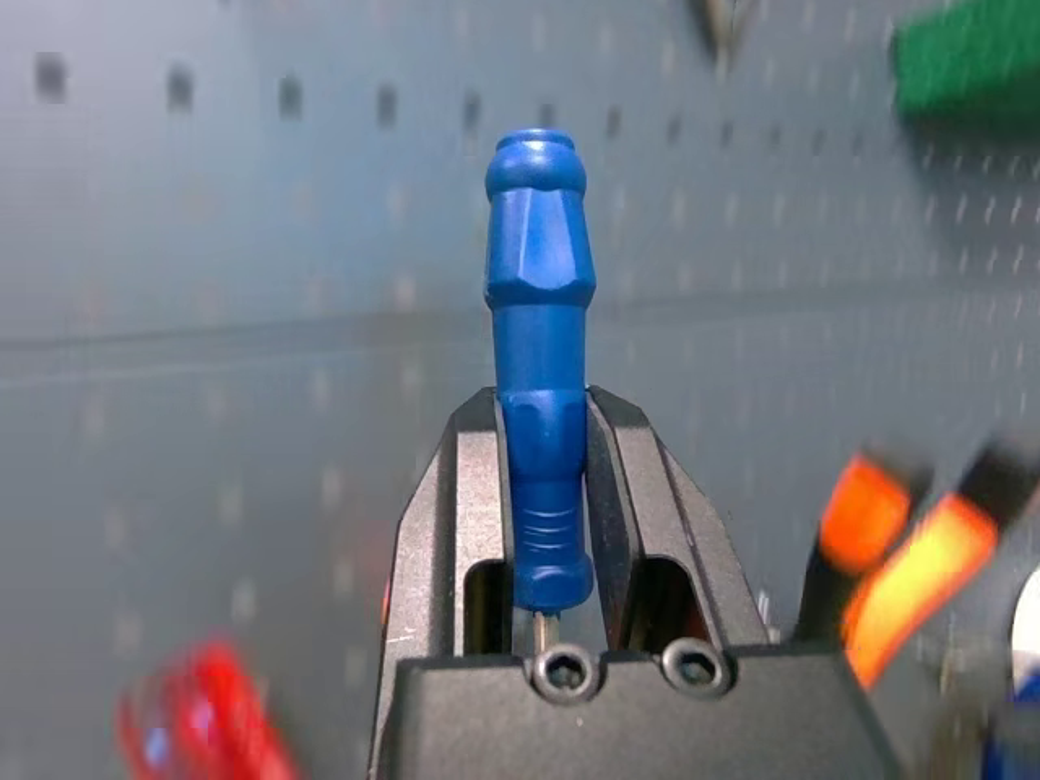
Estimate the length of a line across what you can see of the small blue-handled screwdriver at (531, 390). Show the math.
Actual span ≈ 2.4 cm
Edge pixels: (498, 390), (584, 390)
Span in the image = 584 - 498 = 86 px
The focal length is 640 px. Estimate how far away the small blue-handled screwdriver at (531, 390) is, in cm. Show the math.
Distance from the camera = focal length × actual span / span in the image = 640 × 2.4 / 86 = 17.9 cm
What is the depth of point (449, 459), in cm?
14.8
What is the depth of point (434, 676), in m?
0.09
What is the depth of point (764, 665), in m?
0.09
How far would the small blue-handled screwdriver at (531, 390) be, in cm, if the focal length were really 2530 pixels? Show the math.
Distance from the camera = focal length × actual span / span in the image = 2530 × 2.4 / 86 = 70.6 cm
